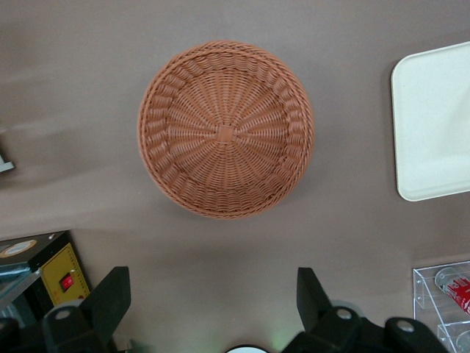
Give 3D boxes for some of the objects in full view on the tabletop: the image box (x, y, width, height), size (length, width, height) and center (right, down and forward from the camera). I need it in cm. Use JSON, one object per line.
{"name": "round wicker basket", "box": [138, 41, 176, 177], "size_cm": [28.3, 28.1, 6.0], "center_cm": [-1.6, -7.2, 49.8]}

